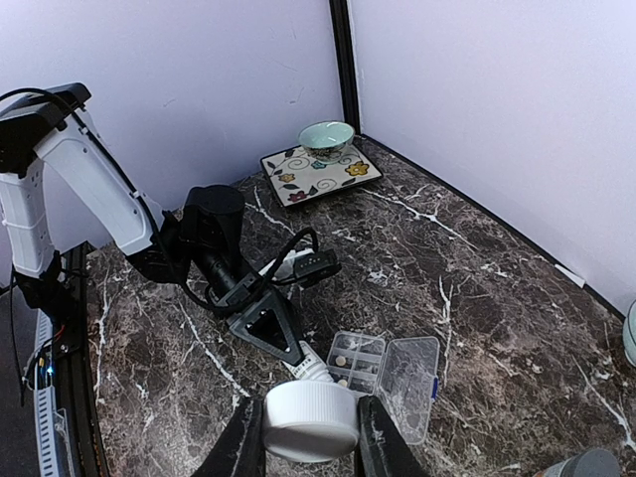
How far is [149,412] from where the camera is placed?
0.376 meters

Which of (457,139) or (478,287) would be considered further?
(457,139)

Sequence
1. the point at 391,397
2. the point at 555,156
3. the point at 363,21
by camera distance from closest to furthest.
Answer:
the point at 391,397 < the point at 555,156 < the point at 363,21

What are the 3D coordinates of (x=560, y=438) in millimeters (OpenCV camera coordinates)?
(290, 229, 269)

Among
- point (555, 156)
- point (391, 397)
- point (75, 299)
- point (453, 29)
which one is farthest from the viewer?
point (75, 299)

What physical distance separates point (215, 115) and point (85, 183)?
42.8 centimetres

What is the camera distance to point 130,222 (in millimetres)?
355

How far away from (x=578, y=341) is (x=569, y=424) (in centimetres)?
12.2

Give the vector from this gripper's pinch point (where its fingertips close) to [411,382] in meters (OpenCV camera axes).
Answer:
(0.122, 0.117, 0.274)

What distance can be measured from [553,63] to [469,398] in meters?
0.446

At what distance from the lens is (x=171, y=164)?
2.275 feet

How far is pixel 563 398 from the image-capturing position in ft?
0.987

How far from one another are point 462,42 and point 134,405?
73.7 centimetres

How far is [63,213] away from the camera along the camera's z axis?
2.031ft

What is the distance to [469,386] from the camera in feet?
1.141

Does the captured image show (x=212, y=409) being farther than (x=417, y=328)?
No

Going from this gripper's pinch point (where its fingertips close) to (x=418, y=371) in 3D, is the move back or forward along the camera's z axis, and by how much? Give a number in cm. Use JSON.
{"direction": "forward", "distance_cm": 28.2}

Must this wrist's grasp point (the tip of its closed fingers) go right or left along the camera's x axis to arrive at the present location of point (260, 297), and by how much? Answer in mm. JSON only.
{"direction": "left", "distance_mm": 52}

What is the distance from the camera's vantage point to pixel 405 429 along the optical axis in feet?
1.072

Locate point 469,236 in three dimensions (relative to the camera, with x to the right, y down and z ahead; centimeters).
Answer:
(26.6, -0.6, 52.1)

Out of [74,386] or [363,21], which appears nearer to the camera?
[74,386]

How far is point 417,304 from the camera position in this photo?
445 millimetres

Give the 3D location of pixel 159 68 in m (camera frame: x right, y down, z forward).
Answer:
(-0.293, -0.336, 0.568)

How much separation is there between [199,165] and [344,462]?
0.649 meters

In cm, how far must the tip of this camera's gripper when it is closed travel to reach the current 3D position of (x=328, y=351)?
33.6

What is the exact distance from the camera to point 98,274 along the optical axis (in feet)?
1.921

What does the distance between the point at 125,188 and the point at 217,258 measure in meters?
0.138
